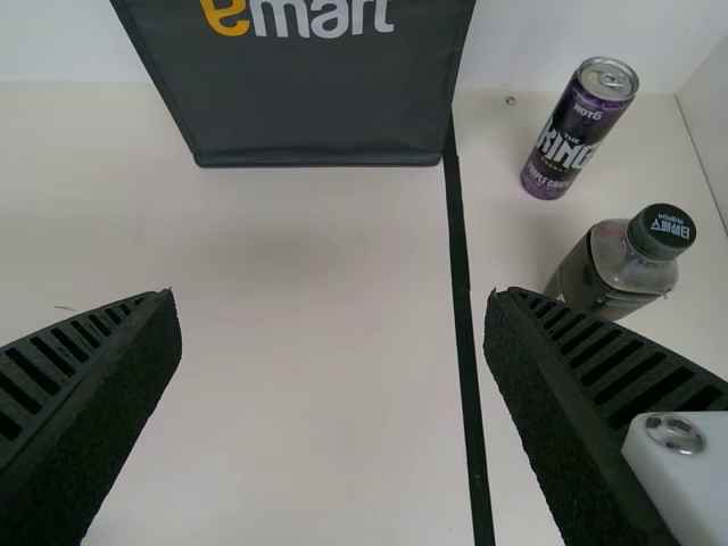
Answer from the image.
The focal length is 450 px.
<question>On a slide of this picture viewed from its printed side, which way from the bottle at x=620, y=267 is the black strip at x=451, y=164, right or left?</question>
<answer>Left.</answer>
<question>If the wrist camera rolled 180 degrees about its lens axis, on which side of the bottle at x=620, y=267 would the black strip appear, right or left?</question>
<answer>Right.</answer>
